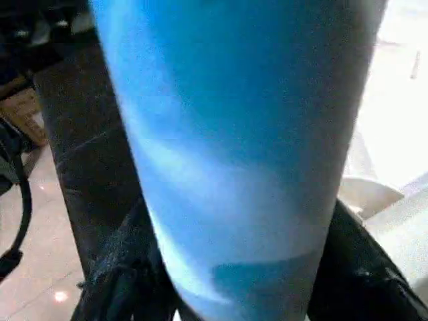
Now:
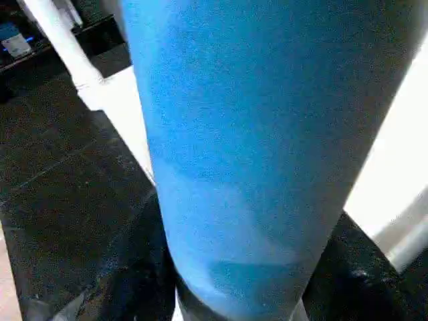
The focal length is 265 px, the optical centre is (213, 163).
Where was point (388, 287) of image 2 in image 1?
on the gripper
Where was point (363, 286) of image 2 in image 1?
on the gripper
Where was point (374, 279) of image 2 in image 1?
on the gripper
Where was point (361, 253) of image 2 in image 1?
on the gripper
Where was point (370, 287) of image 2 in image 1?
on the gripper
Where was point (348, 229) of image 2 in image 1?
on the gripper
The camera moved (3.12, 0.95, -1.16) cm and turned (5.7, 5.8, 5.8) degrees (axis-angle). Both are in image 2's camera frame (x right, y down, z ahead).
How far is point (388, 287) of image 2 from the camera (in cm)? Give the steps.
Match in image 1: it moves with the camera, so can't triangulate
Depth by eye ~ 5.9 cm
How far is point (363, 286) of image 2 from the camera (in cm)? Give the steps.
Match in image 1: it moves with the camera, so can't triangulate
Depth by eye ~ 6.1 cm
